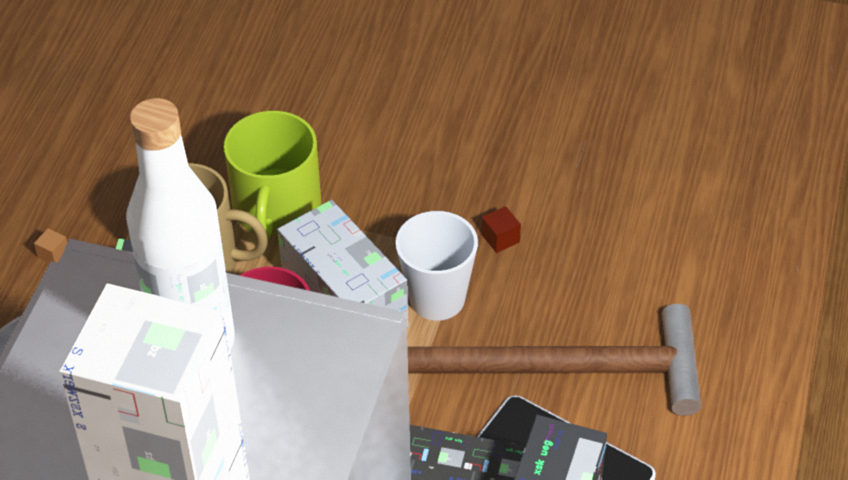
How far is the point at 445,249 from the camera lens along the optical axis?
5.754 feet

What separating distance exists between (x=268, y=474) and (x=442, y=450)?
336 mm

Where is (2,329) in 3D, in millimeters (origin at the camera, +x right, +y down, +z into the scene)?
(-392, 83, 1699)

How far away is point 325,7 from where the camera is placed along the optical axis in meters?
2.04

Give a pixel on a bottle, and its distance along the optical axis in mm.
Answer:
(174, 218), 1195 mm

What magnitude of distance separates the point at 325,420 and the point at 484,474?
0.30 m

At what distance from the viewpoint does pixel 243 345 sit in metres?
1.32

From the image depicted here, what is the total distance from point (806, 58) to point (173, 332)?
3.556 feet

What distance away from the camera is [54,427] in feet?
4.20

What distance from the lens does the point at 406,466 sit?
57.86 inches

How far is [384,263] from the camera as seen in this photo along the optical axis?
1700mm

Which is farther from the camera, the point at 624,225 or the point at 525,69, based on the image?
the point at 525,69

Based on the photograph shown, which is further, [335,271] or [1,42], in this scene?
[1,42]

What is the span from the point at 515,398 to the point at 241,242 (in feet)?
1.08

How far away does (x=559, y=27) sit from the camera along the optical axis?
2.01m

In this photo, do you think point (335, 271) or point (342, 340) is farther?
point (335, 271)

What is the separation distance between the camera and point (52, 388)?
1301 millimetres

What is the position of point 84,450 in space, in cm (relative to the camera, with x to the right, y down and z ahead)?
(-21.1, 13.1, 113.2)

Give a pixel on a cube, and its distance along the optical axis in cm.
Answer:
(501,229), 178.7 cm
